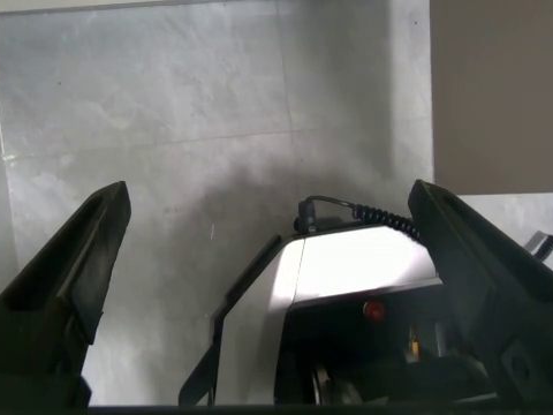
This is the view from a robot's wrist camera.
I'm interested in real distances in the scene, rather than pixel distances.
range pixel (339, 166) to pixel (32, 27): 669 mm.
pixel (195, 348) depth: 762 mm.
pixel (165, 347) / pixel (250, 189) distance: 370 mm.
